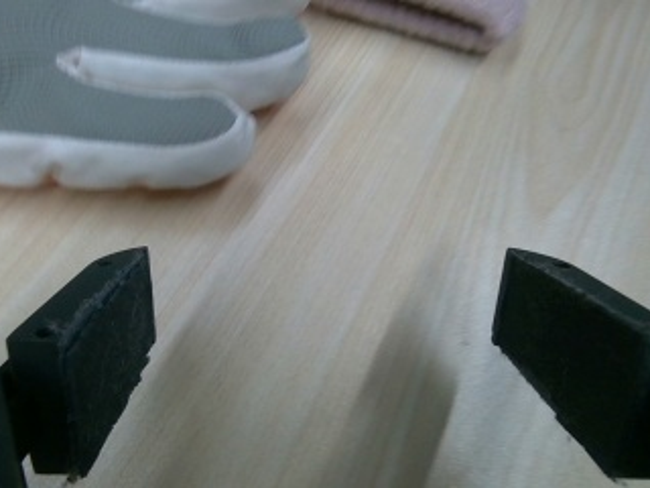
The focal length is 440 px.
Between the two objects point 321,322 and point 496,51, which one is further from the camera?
point 496,51

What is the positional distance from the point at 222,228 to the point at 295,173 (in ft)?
0.096

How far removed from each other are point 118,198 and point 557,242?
0.436 feet

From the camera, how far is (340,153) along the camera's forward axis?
0.144m

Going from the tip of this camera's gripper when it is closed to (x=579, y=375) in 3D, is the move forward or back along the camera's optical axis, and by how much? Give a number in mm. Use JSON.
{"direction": "back", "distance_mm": 35}

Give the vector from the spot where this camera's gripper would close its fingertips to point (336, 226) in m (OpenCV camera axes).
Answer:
(0.004, -0.013, 0.018)

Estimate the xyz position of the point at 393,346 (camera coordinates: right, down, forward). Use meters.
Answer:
(0.018, 0.027, 0.119)

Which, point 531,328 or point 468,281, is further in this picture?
point 468,281

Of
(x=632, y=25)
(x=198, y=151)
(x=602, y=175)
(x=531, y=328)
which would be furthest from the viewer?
(x=632, y=25)

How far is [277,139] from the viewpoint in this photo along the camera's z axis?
0.469ft

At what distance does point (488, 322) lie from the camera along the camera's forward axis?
12.6 centimetres

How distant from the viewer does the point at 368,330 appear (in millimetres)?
120

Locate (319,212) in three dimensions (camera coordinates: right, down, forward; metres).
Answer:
(-0.002, -0.009, 0.134)

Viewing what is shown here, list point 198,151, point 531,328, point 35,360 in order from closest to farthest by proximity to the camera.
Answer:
point 35,360, point 531,328, point 198,151

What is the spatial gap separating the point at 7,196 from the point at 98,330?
0.085 metres

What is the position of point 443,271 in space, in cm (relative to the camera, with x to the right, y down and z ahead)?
(3.4, 0.8, 13.1)

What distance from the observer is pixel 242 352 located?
113 mm

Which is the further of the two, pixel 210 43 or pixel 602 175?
pixel 602 175

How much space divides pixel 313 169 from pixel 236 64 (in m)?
0.039

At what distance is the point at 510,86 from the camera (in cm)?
16.6

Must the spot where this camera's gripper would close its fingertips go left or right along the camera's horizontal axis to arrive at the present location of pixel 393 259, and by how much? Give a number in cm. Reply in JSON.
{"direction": "right", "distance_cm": 2.0}

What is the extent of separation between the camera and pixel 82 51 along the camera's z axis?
11.4cm

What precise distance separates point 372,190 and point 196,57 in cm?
6.5

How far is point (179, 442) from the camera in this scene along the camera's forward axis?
0.102 m

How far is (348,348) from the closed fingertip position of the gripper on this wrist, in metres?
0.021

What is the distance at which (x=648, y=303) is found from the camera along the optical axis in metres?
0.135

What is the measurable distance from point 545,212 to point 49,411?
141 mm
